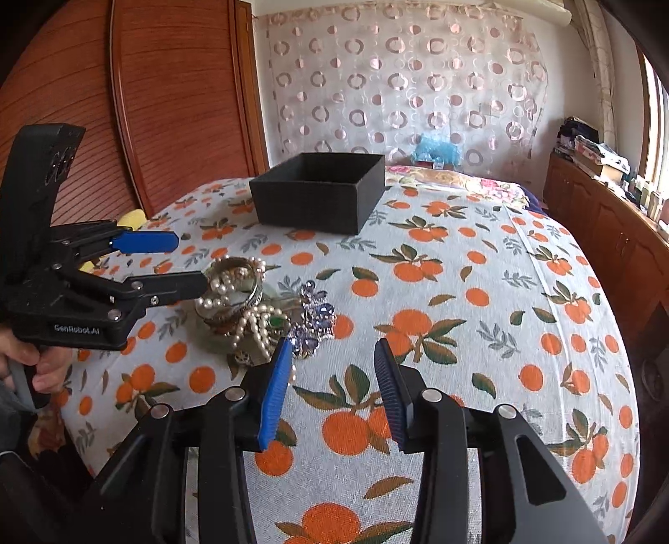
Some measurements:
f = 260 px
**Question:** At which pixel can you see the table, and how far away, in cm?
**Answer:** (x=481, y=301), 18.1 cm

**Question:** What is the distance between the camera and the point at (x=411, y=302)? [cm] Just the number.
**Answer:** 18.8

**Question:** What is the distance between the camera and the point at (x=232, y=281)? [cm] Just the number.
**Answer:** 20.1

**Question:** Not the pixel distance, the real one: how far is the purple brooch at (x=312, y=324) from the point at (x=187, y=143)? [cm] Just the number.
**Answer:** 112.1

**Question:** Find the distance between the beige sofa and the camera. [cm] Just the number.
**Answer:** Beige sofa not visible.

